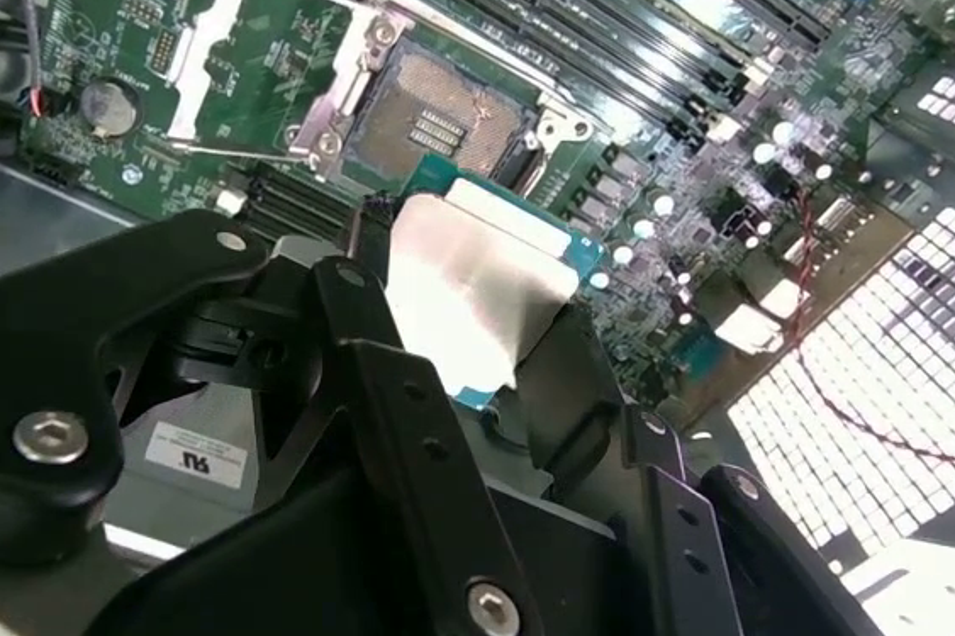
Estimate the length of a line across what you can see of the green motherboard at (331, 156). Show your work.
Real size ≈ 32.7 cm
Edges: (27, 156), (859, 156)
Size in pixels = 859 - 27 = 832 px
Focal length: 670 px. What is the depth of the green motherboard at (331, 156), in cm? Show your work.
Distance = focal length · real size / size in pixels = 670 · 32.7 / 832 = 26.3 cm
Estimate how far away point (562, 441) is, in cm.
13.3
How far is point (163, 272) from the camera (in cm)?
9.1
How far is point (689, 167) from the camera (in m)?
0.264
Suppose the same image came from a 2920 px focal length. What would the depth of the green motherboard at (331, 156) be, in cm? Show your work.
Distance = focal length · real size / size in pixels = 2920 · 32.7 / 832 = 114.8 cm
